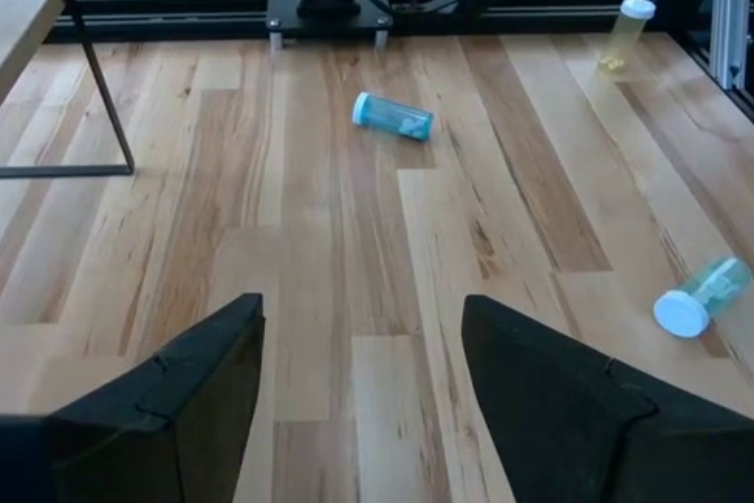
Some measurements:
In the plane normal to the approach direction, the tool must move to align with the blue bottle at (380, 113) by 0.03 m to the right and 0.01 m up.
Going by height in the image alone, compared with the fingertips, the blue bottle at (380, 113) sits higher.
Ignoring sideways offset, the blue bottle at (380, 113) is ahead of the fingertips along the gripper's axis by 0.32 m.
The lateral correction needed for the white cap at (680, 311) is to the right.
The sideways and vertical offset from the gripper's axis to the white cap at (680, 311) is 0.19 m to the right and 0.09 m down.
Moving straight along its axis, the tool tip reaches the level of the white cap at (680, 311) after 0.16 m.
